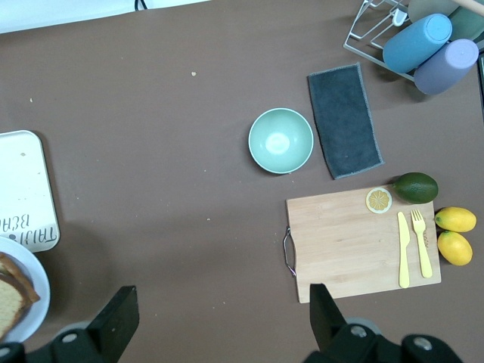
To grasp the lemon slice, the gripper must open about 5.8 centimetres.
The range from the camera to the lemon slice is 64.8 centimetres.
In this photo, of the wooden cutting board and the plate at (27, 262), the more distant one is the wooden cutting board.
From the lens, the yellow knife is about 65.6 centimetres away.
